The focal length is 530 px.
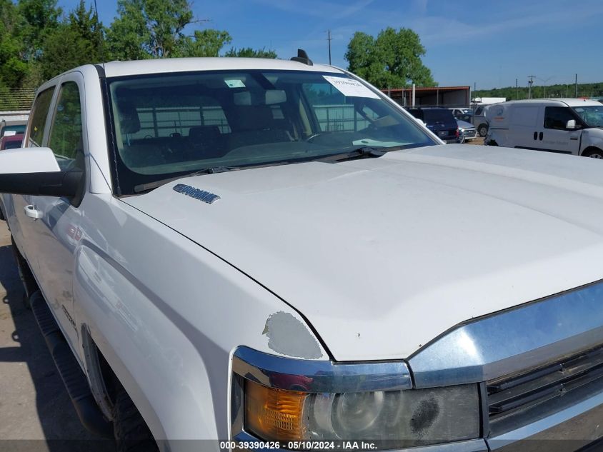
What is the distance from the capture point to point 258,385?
1.14 metres

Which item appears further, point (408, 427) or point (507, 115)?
point (507, 115)

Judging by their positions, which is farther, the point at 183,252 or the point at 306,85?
the point at 306,85

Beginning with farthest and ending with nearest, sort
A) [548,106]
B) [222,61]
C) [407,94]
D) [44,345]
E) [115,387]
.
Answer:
[407,94]
[548,106]
[44,345]
[222,61]
[115,387]

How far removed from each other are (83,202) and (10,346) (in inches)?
110

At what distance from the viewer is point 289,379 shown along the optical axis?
1.09 meters

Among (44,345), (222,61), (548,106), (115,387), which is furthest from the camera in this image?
(548,106)

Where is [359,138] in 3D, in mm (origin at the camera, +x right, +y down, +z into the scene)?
(312, -473, 2886)

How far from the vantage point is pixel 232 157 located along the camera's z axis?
249 centimetres

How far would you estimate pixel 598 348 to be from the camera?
1.31 meters

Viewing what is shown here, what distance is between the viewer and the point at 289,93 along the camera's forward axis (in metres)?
3.01

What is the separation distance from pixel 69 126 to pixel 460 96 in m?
63.0

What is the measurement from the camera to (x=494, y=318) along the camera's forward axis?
1162mm

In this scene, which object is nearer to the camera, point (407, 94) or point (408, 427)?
point (408, 427)

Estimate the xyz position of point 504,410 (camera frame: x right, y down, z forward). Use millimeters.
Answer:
(449, 409, 1180)

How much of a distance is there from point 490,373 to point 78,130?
2.18 metres

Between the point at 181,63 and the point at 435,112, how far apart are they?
1997cm

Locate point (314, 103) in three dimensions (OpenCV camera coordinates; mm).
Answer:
(73, -718, 3107)

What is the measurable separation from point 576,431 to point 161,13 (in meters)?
60.0

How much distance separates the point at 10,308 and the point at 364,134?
412 centimetres

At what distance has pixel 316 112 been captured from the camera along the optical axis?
306cm

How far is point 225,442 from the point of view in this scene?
3.85ft

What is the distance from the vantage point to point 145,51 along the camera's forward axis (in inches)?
2155
